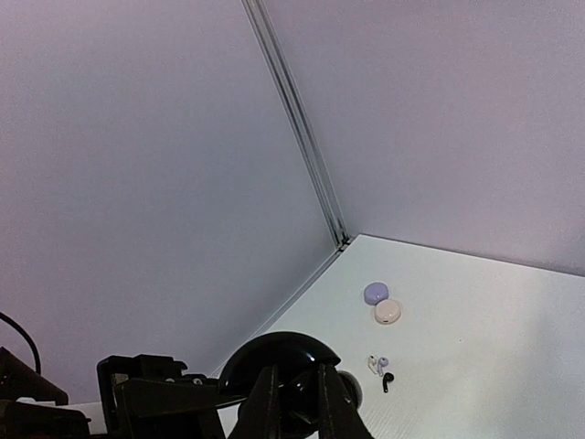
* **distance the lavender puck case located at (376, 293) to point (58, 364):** 60.8 cm
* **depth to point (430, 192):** 57.4 cm
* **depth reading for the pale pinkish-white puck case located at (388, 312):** 53.4 cm
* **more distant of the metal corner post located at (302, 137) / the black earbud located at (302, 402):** The metal corner post
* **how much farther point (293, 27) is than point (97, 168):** 12.8 cm
